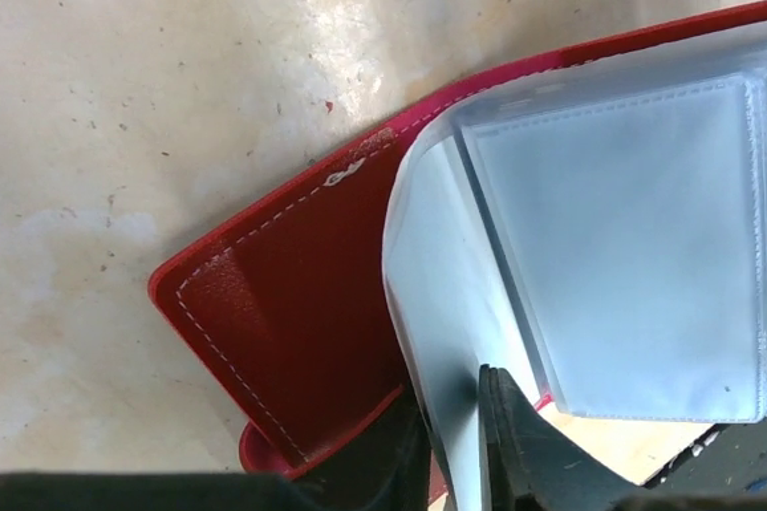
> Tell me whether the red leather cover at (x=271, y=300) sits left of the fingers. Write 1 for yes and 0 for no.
1
